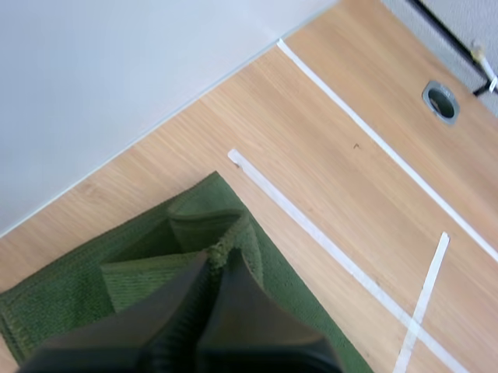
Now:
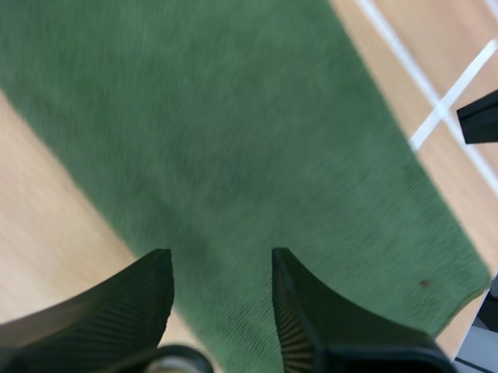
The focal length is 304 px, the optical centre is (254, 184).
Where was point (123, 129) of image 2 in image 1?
out of view
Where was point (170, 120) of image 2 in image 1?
out of view
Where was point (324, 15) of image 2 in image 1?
[294, 288]
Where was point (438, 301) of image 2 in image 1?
out of view
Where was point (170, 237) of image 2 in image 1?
out of view
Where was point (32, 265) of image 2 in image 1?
out of view
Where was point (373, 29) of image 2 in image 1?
[339, 267]
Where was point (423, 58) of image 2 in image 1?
[389, 276]
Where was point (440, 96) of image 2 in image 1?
[411, 310]
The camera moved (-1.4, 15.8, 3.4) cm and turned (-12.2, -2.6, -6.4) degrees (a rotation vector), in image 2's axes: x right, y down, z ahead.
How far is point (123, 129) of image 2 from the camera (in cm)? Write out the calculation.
Match in image 1: out of view, so can't triangulate
Depth ≈ 15.5 cm
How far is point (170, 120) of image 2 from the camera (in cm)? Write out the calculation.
Match in image 1: out of view, so can't triangulate
Depth ≈ 16.4 cm
